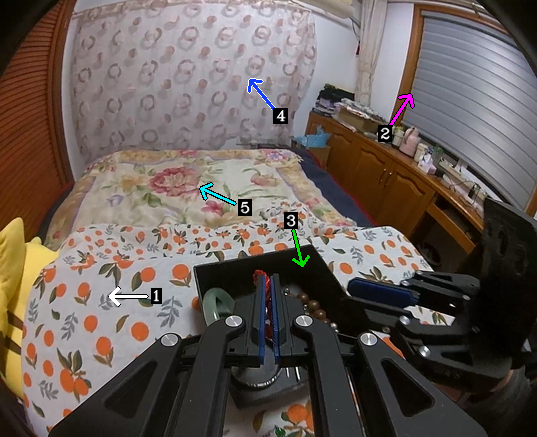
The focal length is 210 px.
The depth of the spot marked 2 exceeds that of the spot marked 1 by 41.8 inches.
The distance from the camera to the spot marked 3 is 8.9 inches.
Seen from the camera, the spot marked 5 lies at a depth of 34.4 inches.
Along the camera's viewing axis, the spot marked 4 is 59.8 inches out.
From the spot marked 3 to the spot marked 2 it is 80.8 inches.
